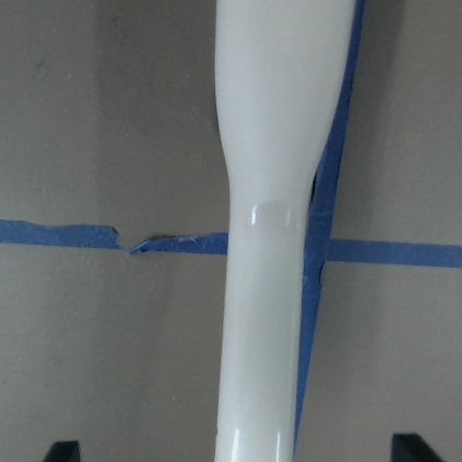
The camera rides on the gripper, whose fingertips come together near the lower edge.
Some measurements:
Fingers up or down in cam image for the white brush handle ... Up
camera-to-white brush handle distance ... 14.5 cm
left or right from the jaws to the white brush handle ... Right
